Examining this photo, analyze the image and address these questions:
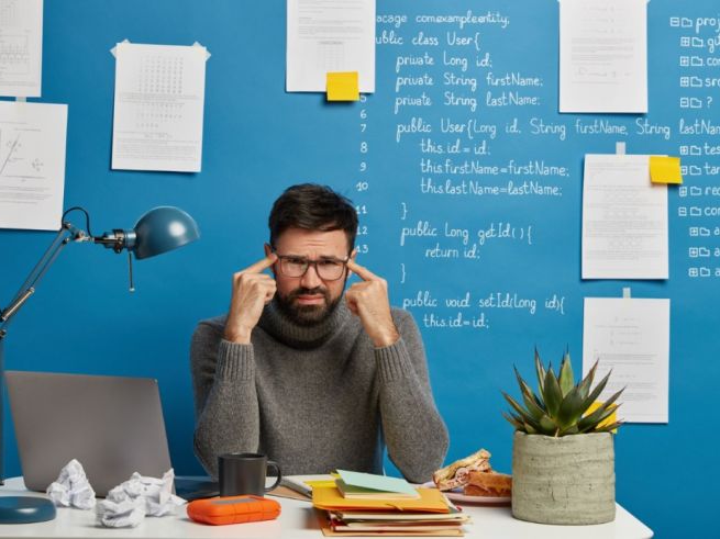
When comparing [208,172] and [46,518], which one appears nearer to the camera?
[46,518]

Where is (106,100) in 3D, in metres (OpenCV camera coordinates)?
(-0.73, -0.49, 2.86)

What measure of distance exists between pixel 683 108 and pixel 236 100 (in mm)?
1311

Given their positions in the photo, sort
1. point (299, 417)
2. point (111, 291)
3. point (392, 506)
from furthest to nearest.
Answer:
point (111, 291)
point (299, 417)
point (392, 506)

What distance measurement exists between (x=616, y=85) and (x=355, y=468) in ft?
4.58

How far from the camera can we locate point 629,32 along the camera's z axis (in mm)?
2953

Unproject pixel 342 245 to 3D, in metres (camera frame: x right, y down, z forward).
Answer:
(-0.04, -0.06, 2.39)

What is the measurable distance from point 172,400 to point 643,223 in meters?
1.47

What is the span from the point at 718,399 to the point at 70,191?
77.7 inches

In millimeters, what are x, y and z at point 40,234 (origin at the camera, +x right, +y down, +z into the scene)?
(-918, -101, 2847)

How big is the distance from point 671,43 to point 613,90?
0.23 m

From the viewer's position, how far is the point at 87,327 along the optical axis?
2.85m

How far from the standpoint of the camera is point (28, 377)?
1740 millimetres

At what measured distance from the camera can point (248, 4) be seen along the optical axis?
2888 millimetres

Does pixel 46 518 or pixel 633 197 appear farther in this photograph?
pixel 633 197

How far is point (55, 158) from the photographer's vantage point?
2.84 metres

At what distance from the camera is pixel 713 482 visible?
9.62ft

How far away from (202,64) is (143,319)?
0.76 m

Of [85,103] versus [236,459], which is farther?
[85,103]

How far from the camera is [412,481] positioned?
2.25 metres

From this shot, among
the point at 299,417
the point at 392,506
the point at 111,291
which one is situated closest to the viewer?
the point at 392,506

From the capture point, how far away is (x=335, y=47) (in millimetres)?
2898

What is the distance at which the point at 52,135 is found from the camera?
9.32 feet
